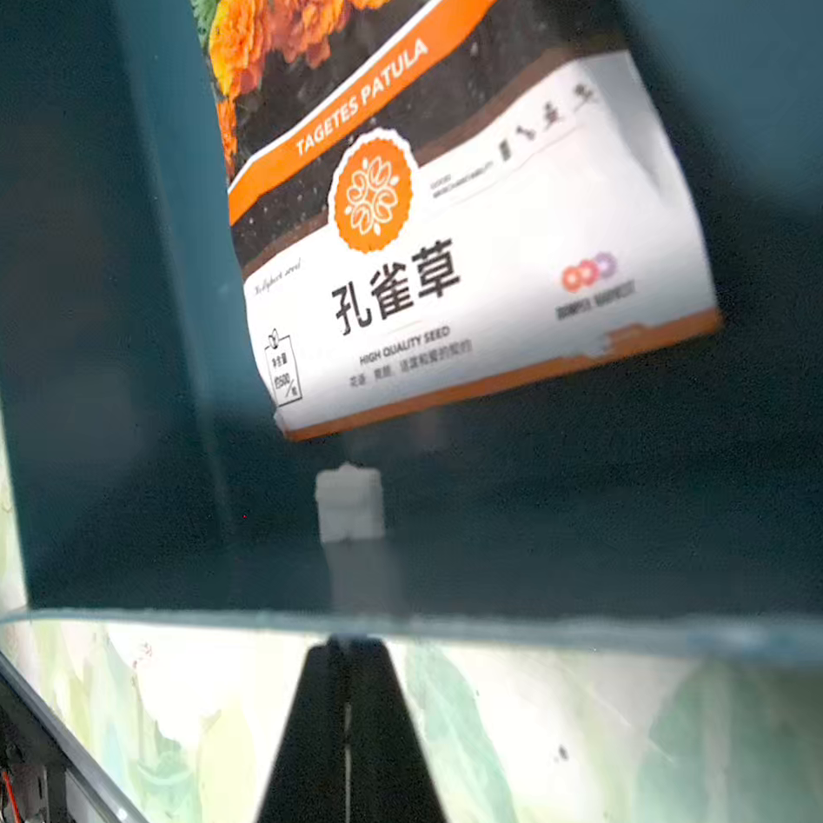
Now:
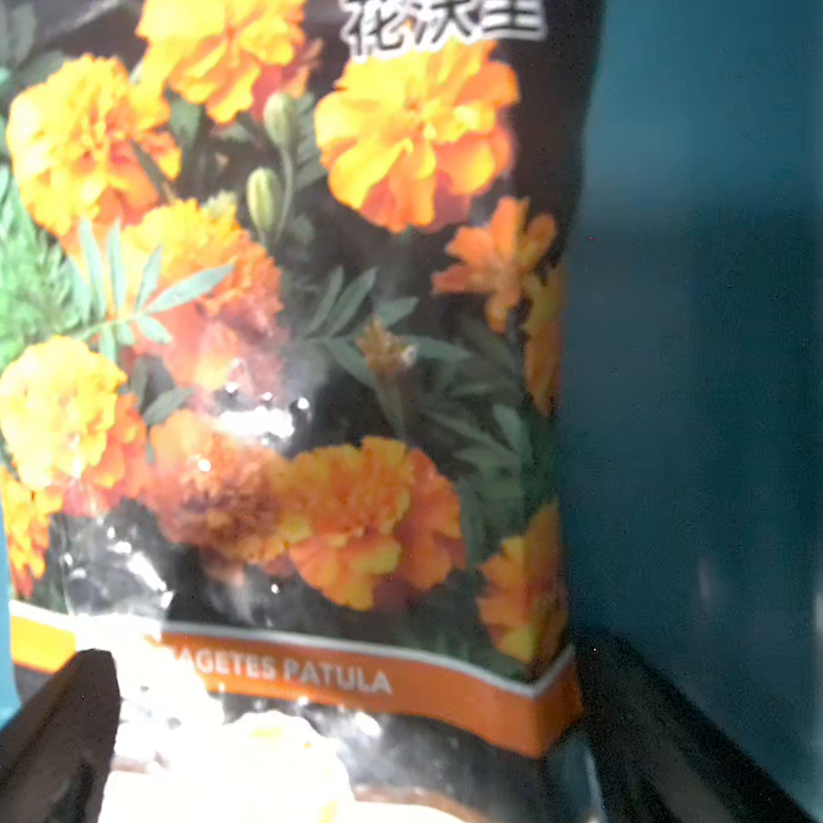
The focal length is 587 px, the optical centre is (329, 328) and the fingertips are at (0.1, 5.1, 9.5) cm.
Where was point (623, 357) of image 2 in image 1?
out of view
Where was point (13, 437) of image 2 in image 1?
[218, 71]
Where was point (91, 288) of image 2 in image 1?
out of view
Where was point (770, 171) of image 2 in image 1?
out of view
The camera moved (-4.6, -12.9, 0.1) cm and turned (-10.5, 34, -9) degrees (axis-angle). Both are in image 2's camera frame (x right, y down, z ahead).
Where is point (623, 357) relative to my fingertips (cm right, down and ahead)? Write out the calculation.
Match in image 1: out of view, so can't triangulate
Depth by eye ≈ 9.0 cm
Right of the camera = (x − centre x) × depth / focal length = (623 − 329) × 9.0 / 587 = 4.5 cm
Down from the camera = (y − centre y) × depth / focal length = (357 − 328) × 9.0 / 587 = 0.4 cm
Offset = (right, down, depth) − fingertips = (4.5, 0.4, 9.0) − (0.1, 5.1, 9.5) = (4.4, -4.7, -0.5) cm
If I closed now, would that point be between the fingertips? no
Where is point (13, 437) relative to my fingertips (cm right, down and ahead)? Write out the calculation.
Match in image 1: (218, 71)
Lens distortion: small
Without the rotation = (218, 71) rotated by (10.5, -34, 9) degrees = (-218, -266)
Disparity in y = -266 − 437 = -703 px
Pixels from centre = -266 − 328 = -594 px
Depth = (focal length × move down − pixels from centre × move ahead) / disparity = (587 × (-12.9) − (-594) × 0.1) / (-703) = (-7572.3 − (-59.4)) / (-703) = -7512.9 / (-703) = 10.7 cm
Right of the camera = (x − centre x) × depth / focal length = (13 − 329) × 10.7 / 587 = -5.8 cm
Down from the camera = (y − centre y) × depth / focal length = (437 − 328) × 10.7 / 587 = 2.0 cm
Offset = (right, down, depth) − fingertips = (-5.8, 2.0, 10.7) − (0.1, 5.1, 9.5) = (-5.9, -3.1, 1.2) cm
If I closed now, would that point be between the fingertips? no
